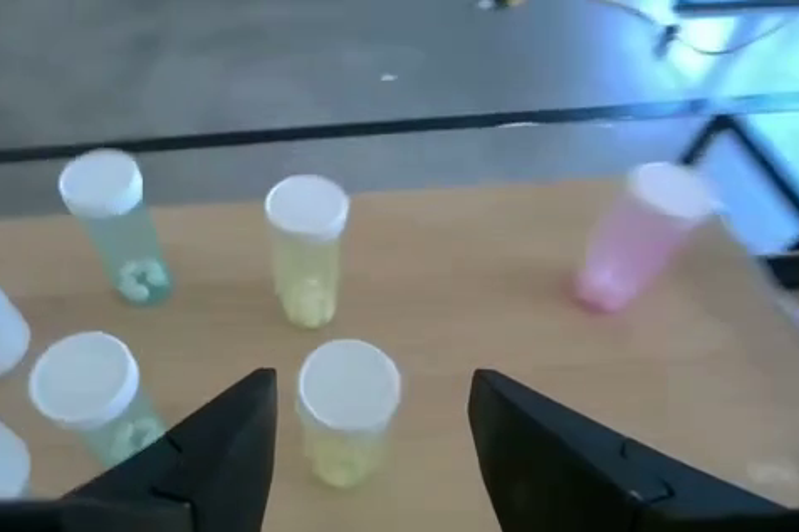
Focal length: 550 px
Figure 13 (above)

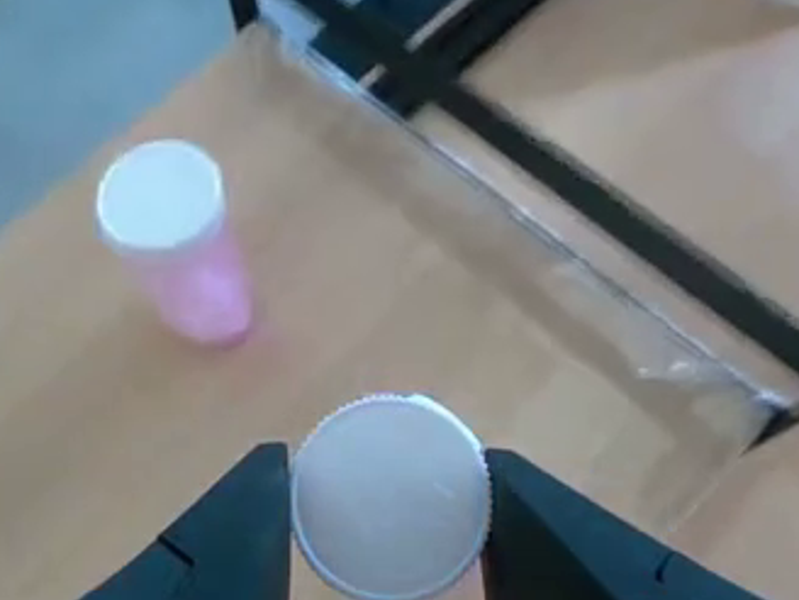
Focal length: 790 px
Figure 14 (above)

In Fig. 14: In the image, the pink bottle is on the left.
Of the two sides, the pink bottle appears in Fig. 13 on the right.
